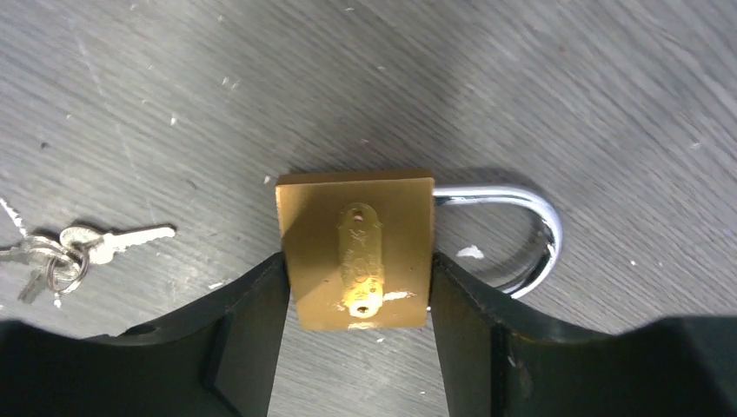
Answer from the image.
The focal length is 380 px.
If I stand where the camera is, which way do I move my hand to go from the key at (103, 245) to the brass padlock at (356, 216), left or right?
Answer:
right
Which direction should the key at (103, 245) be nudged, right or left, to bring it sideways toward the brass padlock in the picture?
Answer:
right
